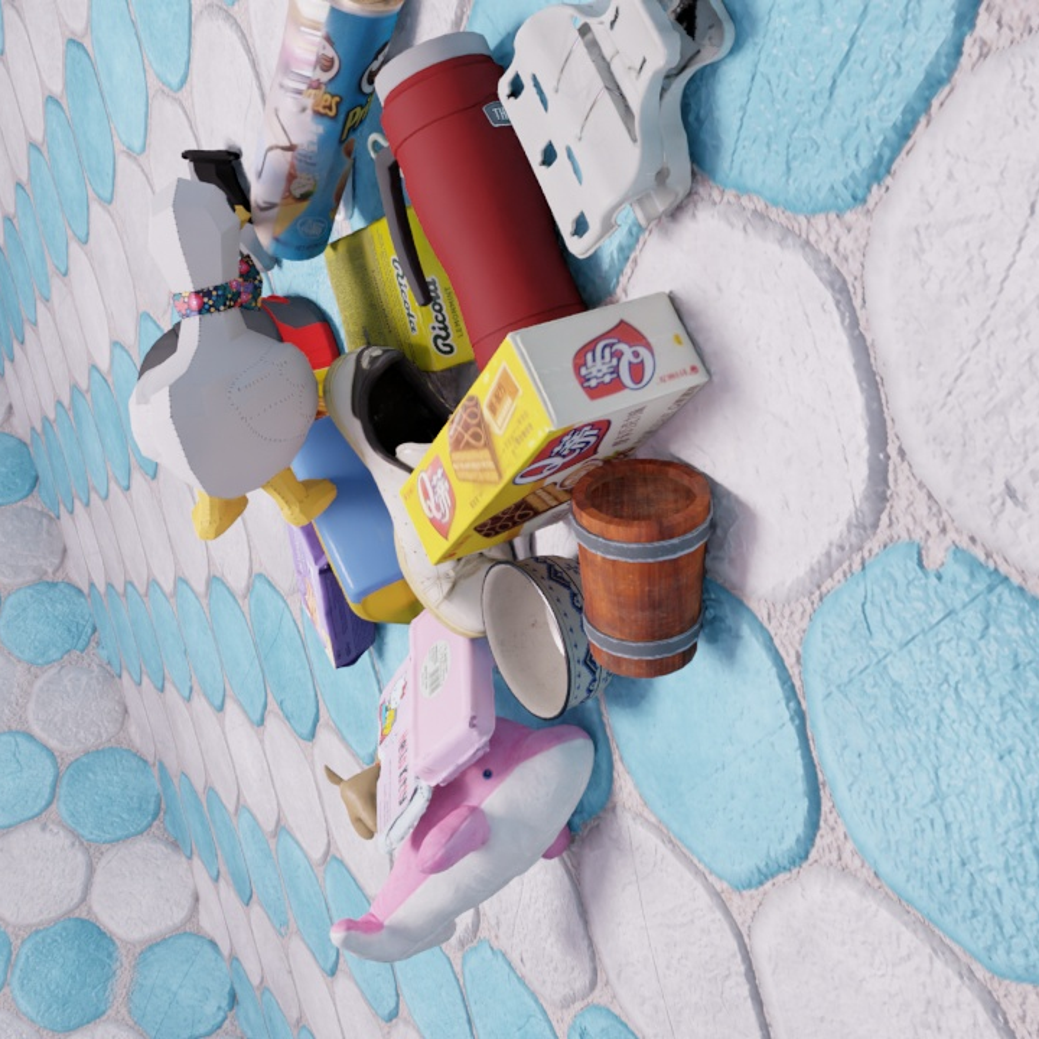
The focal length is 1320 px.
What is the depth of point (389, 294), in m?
1.022
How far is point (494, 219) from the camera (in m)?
0.802
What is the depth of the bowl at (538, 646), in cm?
92.8
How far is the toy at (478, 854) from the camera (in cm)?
104.2
